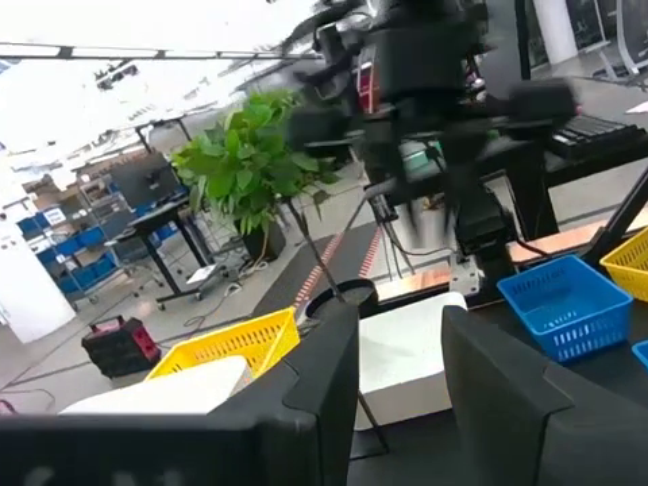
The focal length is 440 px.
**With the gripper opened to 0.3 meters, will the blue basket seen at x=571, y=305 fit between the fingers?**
Yes.

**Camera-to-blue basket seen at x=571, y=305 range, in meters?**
About 0.584 meters.

